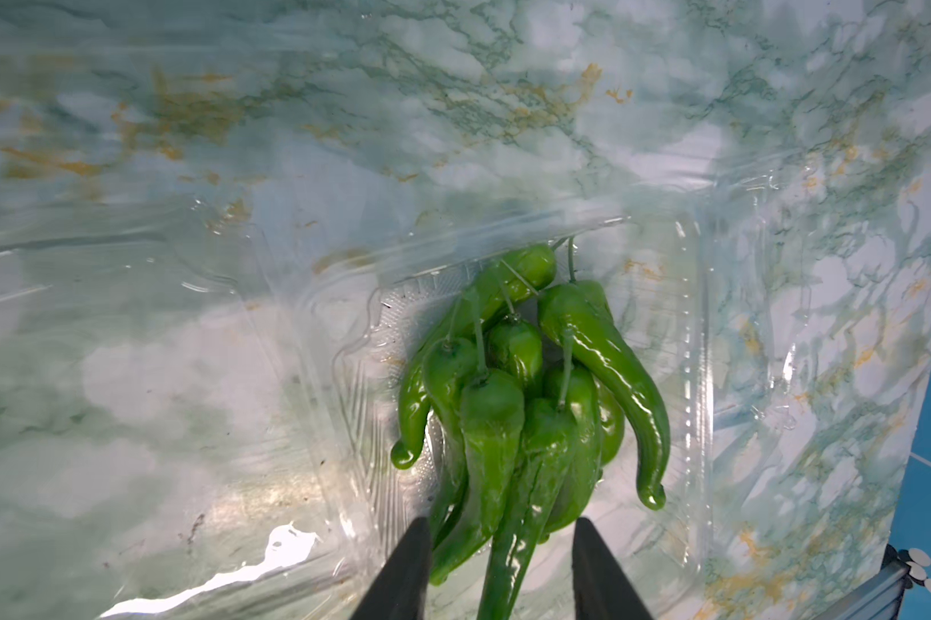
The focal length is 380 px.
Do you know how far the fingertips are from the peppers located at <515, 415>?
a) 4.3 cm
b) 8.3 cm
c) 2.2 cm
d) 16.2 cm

a)

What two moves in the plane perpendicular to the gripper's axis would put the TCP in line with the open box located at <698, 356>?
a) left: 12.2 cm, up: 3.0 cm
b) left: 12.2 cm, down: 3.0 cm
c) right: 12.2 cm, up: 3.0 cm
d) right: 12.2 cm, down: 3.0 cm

d)

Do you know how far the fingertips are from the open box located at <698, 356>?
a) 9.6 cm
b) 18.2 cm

b)

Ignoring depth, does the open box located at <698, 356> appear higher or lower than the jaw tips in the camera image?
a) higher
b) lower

a)

